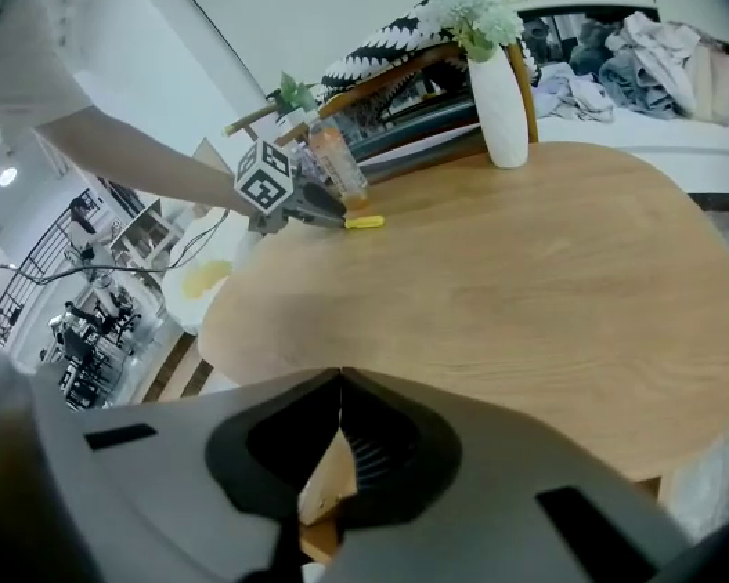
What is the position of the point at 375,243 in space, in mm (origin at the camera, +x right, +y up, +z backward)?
(18, 77, -332)

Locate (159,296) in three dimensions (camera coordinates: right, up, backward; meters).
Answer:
(-2.117, -0.106, -1.618)

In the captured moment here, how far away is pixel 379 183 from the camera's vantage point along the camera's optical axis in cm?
48.4

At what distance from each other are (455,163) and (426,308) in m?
0.344

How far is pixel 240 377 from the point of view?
0.921ft

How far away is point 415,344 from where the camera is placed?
20.2 cm

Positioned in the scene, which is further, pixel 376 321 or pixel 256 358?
pixel 256 358

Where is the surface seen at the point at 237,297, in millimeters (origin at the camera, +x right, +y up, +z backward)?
(-309, -20, -459)

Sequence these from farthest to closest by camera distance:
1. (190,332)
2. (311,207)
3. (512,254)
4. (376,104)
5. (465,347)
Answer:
(190,332), (376,104), (311,207), (512,254), (465,347)

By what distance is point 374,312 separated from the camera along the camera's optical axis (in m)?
0.249

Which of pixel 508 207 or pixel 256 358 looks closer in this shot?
pixel 508 207

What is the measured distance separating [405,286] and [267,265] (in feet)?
1.238

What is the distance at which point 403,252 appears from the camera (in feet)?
0.947

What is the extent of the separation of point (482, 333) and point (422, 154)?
636 millimetres

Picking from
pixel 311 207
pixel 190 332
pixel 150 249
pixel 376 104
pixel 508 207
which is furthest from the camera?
pixel 150 249

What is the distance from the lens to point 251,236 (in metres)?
1.100

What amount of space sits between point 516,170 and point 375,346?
35.3 cm

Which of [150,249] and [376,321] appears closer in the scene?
[376,321]

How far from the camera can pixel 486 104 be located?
0.223 metres

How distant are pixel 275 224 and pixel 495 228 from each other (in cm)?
33.9

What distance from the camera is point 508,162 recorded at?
278 mm

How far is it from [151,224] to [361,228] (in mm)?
2129

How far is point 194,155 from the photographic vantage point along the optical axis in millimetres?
921
